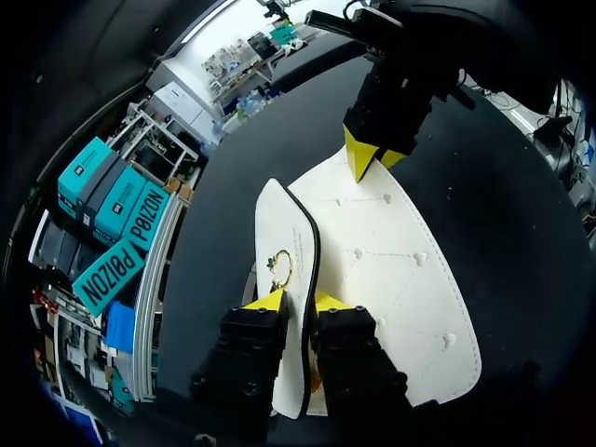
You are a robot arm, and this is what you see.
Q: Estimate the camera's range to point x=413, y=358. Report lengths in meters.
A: 0.067
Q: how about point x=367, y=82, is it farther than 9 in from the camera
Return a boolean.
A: false
